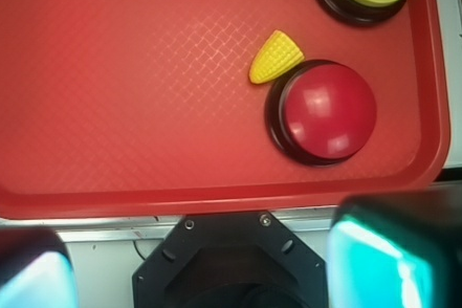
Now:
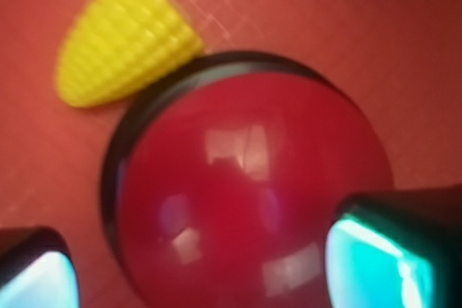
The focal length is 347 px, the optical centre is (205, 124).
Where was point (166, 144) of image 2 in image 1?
[296, 90]
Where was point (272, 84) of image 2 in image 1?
[328, 69]
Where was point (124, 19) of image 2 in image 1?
[278, 52]
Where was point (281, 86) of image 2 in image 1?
[331, 70]
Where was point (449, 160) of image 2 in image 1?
[406, 101]
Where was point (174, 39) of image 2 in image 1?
[294, 57]
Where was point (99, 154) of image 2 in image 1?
[259, 104]
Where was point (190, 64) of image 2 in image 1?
[298, 64]
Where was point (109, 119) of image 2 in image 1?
[262, 90]
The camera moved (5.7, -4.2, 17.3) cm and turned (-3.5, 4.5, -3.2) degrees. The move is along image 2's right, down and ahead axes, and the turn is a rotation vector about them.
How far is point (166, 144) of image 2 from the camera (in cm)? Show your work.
In image 1: (296, 90)
Lens distortion: small
With the camera's turn undone = (296, 90) rotated by (3.5, -4.5, 3.2) degrees = (270, 74)
Parallax in x = 270 - 166 = 104 px
Pixels from centre = 270 - 205 = 65 px
Depth = (focal length * move right - pixels from centre * move ahead) / parallax = (347 * 5.7 - 65 * 17.3) / 104 = (1977.9 - 1124.5) / 104 = 853.4 / 104 = 8.2 cm
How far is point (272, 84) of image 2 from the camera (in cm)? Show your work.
In image 1: (328, 69)
Lens distortion: small
With the camera's turn undone = (328, 69) rotated by (3.5, -4.5, 3.2) degrees = (303, 55)
Parallax in x = 303 - 272 = 31 px
Pixels from centre = 303 - 205 = 98 px
Depth = (focal length * move right - pixels from centre * move ahead) / parallax = (347 * 5.7 - 98 * 17.3) / 31 = (1977.9 - 1695.4) / 31 = 282.5 / 31 = 9.1 cm
